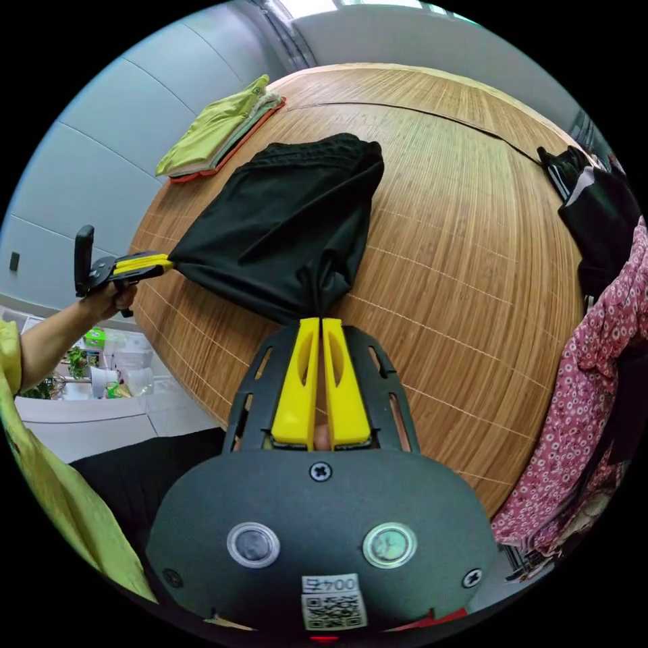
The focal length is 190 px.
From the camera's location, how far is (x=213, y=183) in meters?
0.31

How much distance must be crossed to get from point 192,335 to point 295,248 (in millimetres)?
211

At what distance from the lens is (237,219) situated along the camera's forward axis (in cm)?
23.9

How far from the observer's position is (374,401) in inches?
2.74

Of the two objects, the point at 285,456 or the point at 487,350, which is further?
the point at 487,350

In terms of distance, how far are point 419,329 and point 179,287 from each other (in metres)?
0.39

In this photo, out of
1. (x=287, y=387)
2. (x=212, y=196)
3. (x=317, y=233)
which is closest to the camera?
(x=287, y=387)

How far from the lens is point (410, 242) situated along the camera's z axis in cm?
18.7

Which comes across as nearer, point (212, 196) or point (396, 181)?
point (396, 181)

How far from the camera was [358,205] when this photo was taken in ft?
0.65

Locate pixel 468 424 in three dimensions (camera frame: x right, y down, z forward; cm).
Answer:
(14.8, 10.0, 14.6)

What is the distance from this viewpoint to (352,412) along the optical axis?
6.6 cm

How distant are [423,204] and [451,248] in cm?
6.8

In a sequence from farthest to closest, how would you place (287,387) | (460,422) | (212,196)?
(212,196) → (460,422) → (287,387)

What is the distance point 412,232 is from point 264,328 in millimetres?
209

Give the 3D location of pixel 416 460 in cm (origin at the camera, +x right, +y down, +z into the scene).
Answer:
(2.7, 4.0, 4.4)

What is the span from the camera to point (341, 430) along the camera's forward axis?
6.1 cm

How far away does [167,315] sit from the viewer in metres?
0.29

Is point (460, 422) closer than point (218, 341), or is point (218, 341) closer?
point (460, 422)

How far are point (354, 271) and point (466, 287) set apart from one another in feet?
0.41

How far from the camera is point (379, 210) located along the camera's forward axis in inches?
7.91

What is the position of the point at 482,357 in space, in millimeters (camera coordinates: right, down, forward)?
(162, 31, 152)

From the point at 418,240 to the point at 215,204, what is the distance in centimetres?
33.4
